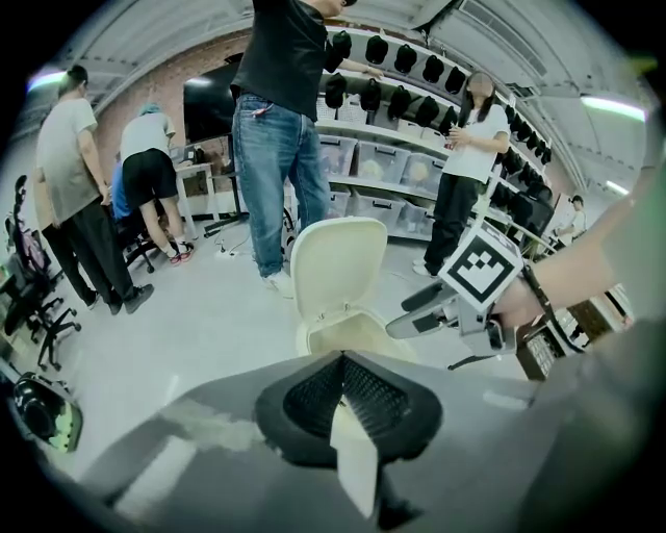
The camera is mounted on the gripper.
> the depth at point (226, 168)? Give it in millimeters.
1174 millimeters
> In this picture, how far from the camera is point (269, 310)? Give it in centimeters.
84.6 centimeters
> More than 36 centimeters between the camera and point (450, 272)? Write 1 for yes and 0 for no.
0
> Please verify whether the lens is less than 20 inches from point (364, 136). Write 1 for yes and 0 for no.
0
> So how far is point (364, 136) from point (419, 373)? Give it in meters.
1.528 meters
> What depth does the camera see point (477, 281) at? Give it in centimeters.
13.9 centimeters
